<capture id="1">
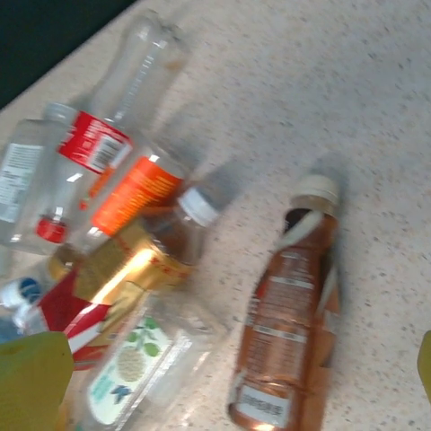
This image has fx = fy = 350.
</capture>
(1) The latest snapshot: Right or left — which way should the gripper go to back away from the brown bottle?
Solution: left
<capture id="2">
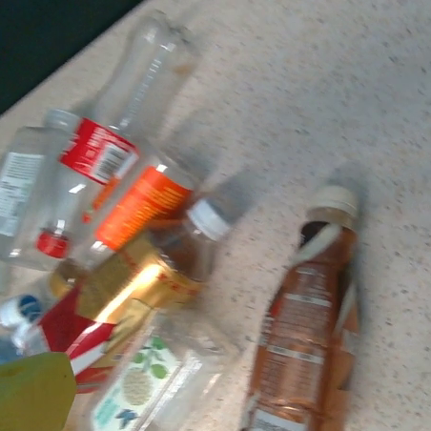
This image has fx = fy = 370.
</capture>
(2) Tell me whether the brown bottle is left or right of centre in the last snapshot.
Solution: right
